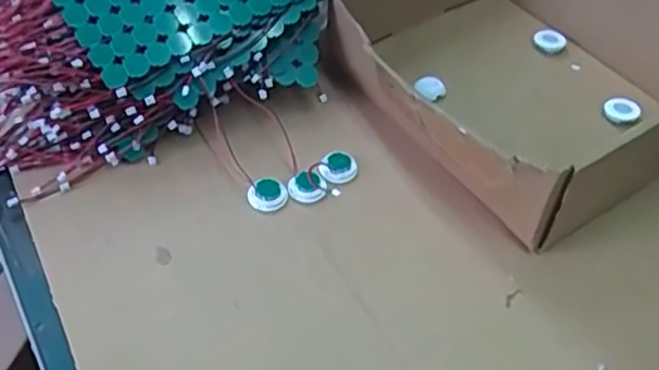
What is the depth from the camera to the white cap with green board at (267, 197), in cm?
41.5
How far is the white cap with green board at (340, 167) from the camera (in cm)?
43.0
